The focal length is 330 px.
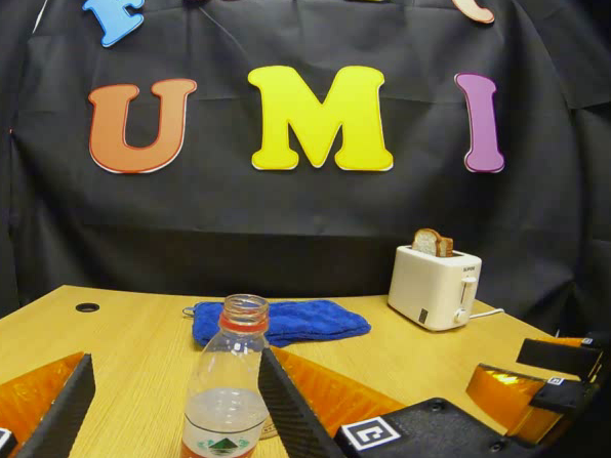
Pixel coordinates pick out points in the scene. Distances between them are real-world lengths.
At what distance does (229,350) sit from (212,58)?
30.39 inches

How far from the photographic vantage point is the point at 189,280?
28.25 inches

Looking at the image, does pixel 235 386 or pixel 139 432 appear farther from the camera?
pixel 139 432

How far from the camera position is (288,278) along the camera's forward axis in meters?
0.736

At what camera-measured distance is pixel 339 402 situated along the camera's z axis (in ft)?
0.340

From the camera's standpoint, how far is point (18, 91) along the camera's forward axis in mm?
576

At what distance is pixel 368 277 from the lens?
778mm

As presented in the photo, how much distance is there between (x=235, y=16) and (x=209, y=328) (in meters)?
0.825

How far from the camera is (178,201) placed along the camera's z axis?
68.2 centimetres

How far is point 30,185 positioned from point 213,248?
53.0cm

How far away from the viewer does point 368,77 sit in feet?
2.389

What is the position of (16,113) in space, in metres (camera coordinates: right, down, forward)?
(-0.746, -0.378, 0.580)

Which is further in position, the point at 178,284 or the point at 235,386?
the point at 178,284

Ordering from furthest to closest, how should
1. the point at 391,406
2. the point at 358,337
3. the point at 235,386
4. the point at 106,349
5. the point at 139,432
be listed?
the point at 358,337
the point at 106,349
the point at 139,432
the point at 235,386
the point at 391,406

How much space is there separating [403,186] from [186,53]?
0.645m

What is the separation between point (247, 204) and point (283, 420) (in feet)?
2.041

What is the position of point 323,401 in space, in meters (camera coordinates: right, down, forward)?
(0.012, 0.069, 0.106)

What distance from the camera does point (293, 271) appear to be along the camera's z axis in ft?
2.407

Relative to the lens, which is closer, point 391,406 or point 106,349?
point 391,406

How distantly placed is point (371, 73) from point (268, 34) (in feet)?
0.901

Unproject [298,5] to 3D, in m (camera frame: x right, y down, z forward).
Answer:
(0.053, -0.660, 0.696)

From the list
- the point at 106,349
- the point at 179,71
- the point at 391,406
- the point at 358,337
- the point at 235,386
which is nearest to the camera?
the point at 391,406

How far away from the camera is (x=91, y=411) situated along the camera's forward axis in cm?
25.0
